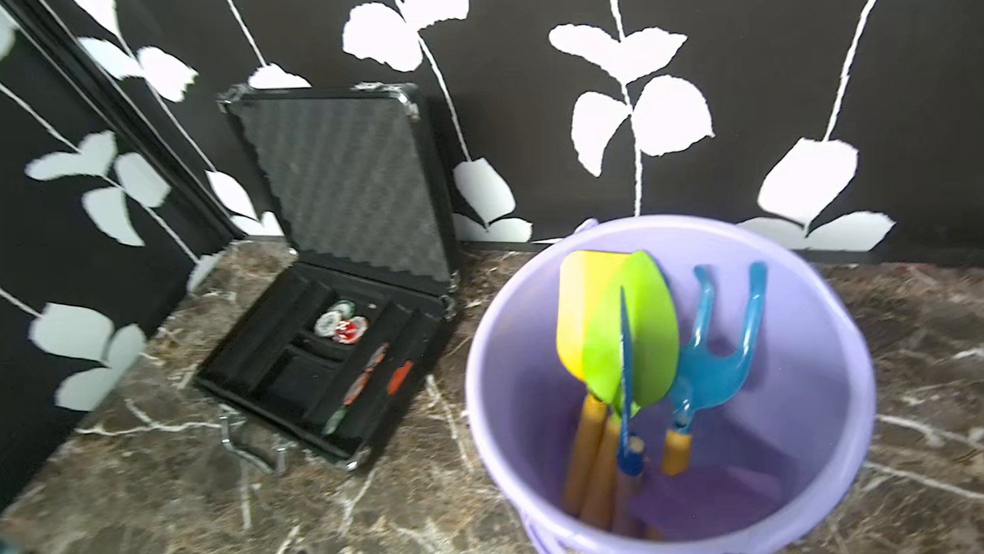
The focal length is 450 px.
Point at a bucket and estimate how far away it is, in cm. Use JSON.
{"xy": [791, 432], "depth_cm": 28.3}
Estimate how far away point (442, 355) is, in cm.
52.2
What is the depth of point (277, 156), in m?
0.554
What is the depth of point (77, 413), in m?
0.652
